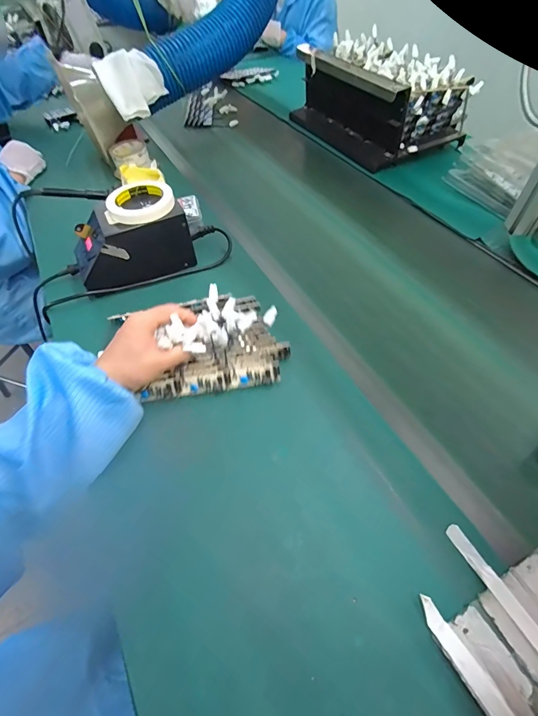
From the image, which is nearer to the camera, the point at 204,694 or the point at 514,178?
the point at 204,694

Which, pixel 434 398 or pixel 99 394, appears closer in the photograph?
pixel 99 394

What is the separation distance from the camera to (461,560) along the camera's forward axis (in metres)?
0.34

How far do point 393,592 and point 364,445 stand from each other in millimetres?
143

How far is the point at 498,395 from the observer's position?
461mm

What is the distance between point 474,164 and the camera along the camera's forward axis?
751 mm

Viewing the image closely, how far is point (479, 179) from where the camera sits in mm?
768

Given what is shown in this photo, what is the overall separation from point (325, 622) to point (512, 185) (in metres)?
0.82

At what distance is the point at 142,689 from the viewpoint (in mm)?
317

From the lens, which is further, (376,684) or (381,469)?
(381,469)

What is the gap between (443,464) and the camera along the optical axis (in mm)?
405

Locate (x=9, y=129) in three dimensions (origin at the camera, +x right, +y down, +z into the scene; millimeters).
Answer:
(-797, -702, 1084)

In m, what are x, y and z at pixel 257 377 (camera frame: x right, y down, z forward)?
(-0.015, 0.026, 0.462)

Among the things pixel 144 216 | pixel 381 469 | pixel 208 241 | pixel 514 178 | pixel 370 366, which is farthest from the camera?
pixel 514 178

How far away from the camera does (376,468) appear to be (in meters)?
0.39

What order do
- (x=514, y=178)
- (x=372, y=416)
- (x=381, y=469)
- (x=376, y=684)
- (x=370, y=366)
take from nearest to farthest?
(x=376, y=684), (x=381, y=469), (x=372, y=416), (x=370, y=366), (x=514, y=178)

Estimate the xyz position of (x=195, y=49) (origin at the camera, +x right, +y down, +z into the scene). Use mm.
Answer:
(-178, -748, 855)

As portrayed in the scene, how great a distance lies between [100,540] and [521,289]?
2.322 feet

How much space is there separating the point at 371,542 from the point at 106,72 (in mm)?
1033

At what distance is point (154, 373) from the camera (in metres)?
0.42

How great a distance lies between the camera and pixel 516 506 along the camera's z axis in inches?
14.86

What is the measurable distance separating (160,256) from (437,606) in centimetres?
58.2

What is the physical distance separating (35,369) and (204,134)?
945 millimetres
